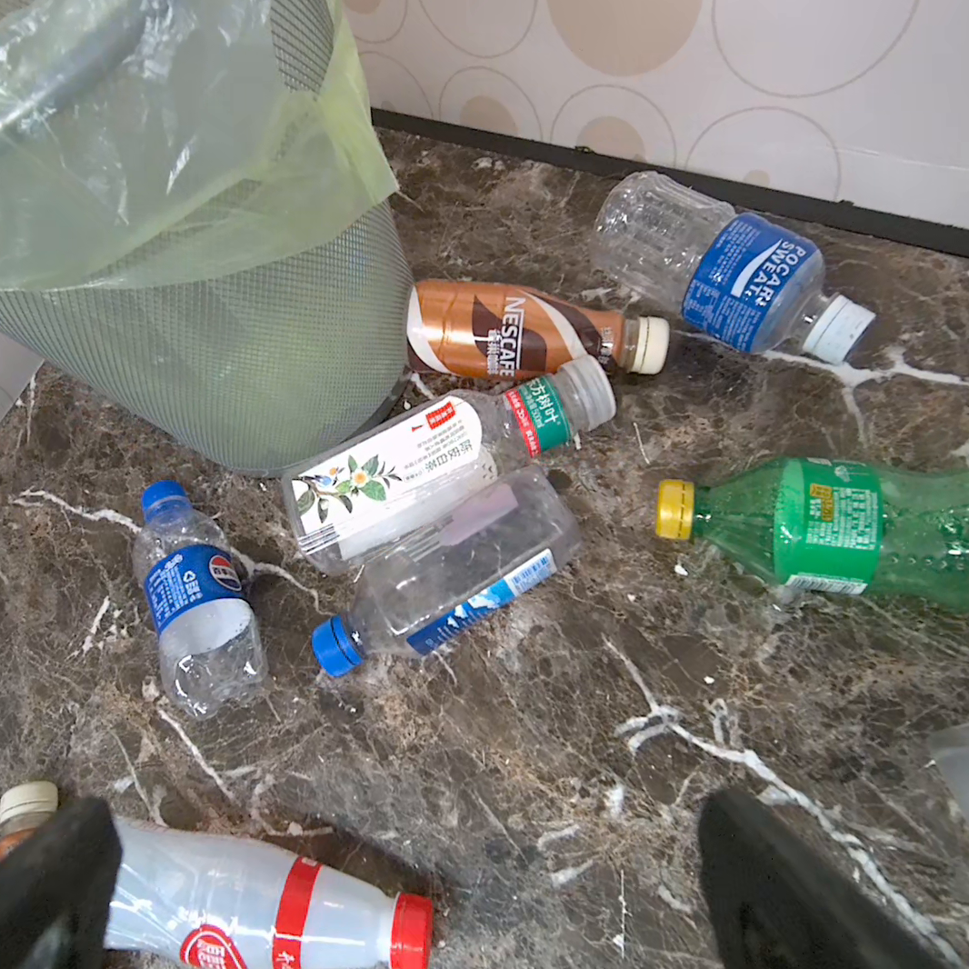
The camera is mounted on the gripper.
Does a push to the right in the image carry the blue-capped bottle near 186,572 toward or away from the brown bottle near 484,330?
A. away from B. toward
B.
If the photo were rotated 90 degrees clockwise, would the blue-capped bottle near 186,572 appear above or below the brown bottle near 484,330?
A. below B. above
B.
